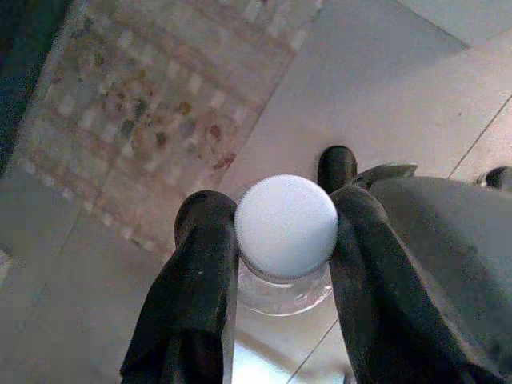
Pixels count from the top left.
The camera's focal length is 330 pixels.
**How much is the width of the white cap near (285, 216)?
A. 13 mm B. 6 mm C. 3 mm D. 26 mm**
D. 26 mm

